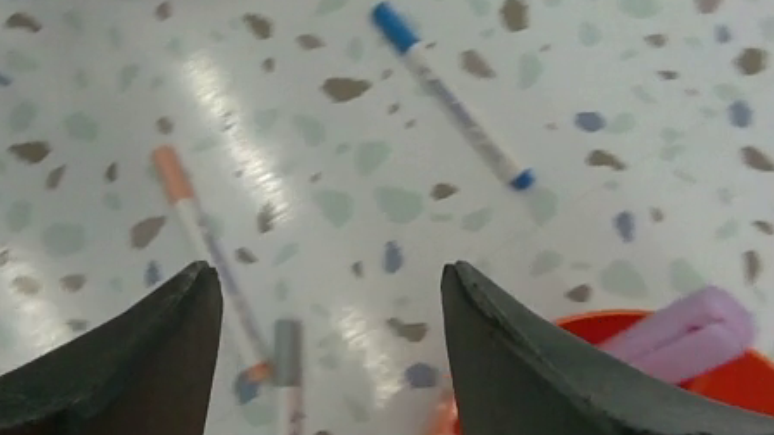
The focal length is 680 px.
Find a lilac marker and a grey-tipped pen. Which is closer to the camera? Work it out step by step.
Lilac marker: at (685, 330), depth ≈ 22.1 cm
Grey-tipped pen: at (289, 434), depth ≈ 31.0 cm
Depths: 22.1 < 31.0
Answer: lilac marker
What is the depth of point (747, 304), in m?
0.330
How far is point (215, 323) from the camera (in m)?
0.146
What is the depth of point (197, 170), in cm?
34.3
